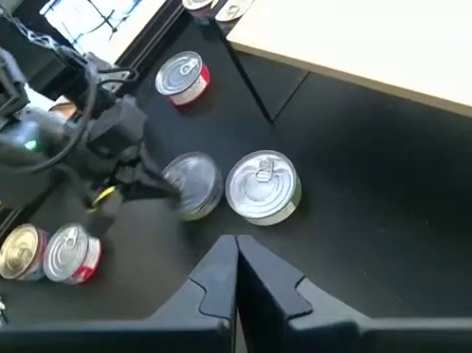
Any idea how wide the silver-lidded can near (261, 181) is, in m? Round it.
roughly 0.09 metres
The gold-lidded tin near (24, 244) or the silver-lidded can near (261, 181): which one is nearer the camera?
the silver-lidded can
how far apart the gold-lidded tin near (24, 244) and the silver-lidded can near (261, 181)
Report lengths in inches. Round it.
roughly 16 inches
